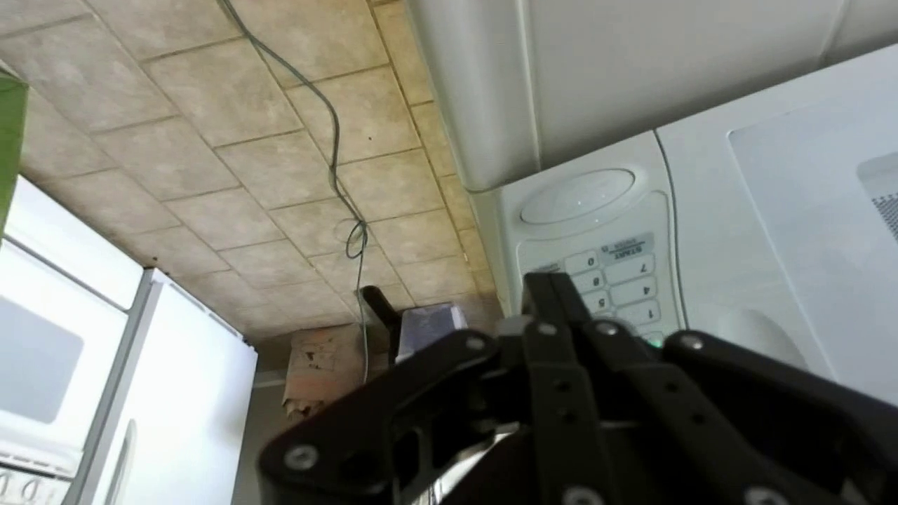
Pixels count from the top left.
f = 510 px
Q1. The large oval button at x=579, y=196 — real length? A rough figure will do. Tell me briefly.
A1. close to 0.06 m

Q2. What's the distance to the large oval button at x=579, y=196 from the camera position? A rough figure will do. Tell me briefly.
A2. Roughly 0.28 m.

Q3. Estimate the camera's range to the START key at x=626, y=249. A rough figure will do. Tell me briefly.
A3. Around 0.26 m.

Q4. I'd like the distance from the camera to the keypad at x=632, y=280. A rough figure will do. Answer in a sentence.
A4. The depth is 0.25 m.

